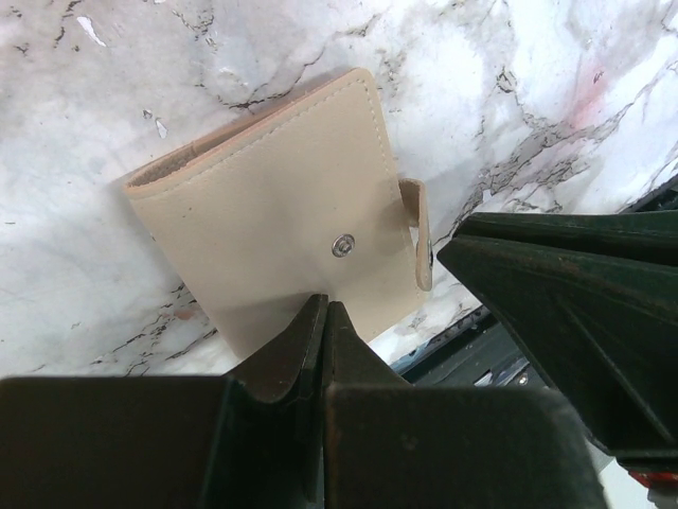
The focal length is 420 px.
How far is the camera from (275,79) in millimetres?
120

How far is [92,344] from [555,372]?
0.145m

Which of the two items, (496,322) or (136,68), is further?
(496,322)

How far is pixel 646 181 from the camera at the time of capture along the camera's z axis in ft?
0.949

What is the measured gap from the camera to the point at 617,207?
11.08 inches

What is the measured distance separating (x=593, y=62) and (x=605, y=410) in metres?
0.162

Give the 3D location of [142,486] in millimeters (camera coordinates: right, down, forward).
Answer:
(-14, 16, 29)

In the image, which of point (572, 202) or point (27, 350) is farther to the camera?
point (572, 202)

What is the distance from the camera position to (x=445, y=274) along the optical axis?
0.208 m

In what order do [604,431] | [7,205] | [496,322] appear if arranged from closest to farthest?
[7,205] < [604,431] < [496,322]

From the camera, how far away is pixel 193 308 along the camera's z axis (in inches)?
5.46

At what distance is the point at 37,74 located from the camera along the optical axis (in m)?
0.091

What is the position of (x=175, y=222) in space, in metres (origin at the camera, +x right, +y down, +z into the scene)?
(-0.043, -0.010, 0.108)

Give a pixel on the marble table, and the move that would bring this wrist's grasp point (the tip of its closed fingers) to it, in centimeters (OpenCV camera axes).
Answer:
(551,95), offset (10.3, -9.4, 4.1)

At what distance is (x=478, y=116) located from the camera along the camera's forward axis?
0.560ft

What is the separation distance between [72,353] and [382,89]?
12.9cm

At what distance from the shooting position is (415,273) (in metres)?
0.161

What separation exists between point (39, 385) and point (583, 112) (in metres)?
0.245
